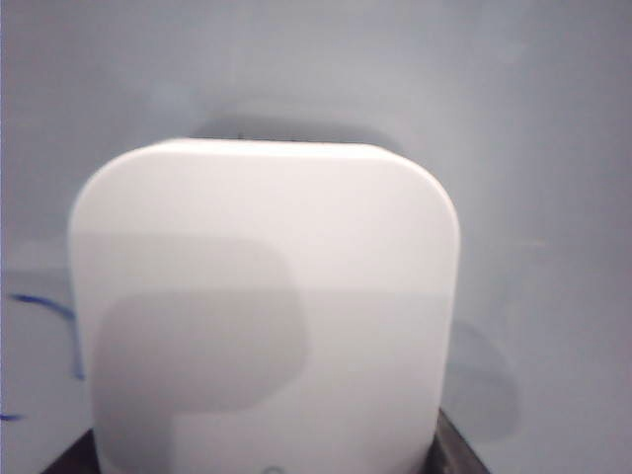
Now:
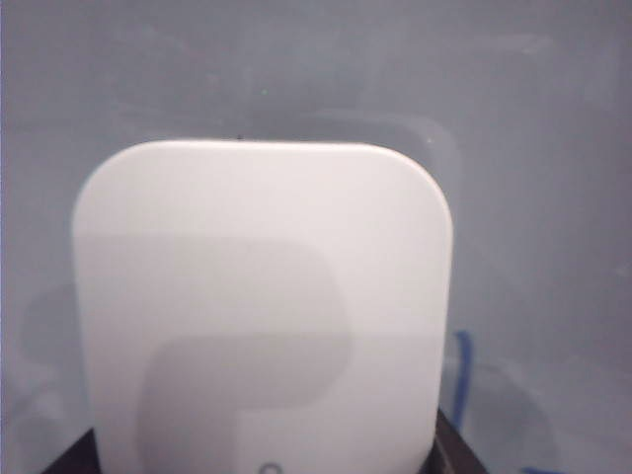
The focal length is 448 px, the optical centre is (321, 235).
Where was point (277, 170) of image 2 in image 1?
moved
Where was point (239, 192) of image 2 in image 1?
moved
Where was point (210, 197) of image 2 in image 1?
moved
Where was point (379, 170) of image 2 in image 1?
moved
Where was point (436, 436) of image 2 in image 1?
on the gripper
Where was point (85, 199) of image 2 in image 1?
on the gripper
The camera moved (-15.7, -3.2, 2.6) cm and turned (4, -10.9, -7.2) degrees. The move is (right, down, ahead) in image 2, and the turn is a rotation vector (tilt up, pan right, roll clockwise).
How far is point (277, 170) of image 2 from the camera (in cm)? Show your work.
In image 1: it moved, so can't triangulate
Estimated depth ≈ 7.2 cm
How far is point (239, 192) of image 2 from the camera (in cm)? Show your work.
In image 1: it moved, so can't triangulate
Estimated depth ≈ 7.2 cm
